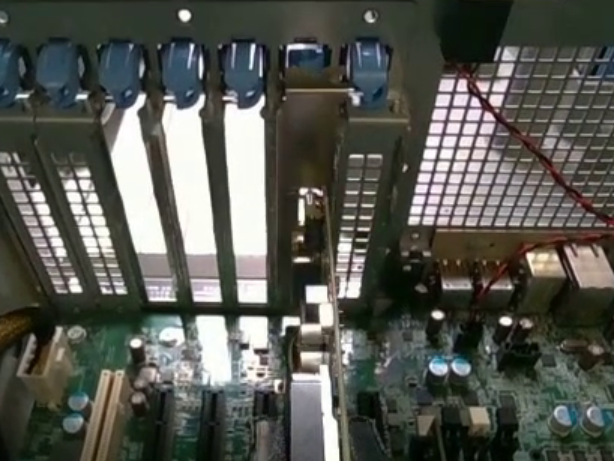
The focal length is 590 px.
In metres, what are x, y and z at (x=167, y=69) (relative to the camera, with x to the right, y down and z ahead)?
(-0.045, -0.052, 0.186)

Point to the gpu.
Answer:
[311,436]

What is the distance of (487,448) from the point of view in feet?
0.737

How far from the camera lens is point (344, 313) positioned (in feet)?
0.887

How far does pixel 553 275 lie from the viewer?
0.257 m

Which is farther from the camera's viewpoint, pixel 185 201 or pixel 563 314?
pixel 185 201

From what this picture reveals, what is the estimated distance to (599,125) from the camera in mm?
222

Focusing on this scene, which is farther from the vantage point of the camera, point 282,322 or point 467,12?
point 282,322

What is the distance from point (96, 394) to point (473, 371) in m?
0.155

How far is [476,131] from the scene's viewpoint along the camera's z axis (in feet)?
0.728

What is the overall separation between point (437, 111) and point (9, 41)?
149 mm

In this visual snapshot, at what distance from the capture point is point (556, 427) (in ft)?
0.775

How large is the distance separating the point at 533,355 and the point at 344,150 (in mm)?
123

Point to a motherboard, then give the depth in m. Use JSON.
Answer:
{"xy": [538, 436], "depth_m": 0.238}

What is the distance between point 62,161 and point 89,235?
0.128ft

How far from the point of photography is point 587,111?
0.217 m

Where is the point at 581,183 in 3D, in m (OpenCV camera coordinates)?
(0.111, -0.019, 0.245)

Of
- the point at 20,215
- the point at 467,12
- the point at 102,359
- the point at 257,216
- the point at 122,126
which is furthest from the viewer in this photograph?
the point at 122,126

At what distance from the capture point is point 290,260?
243mm
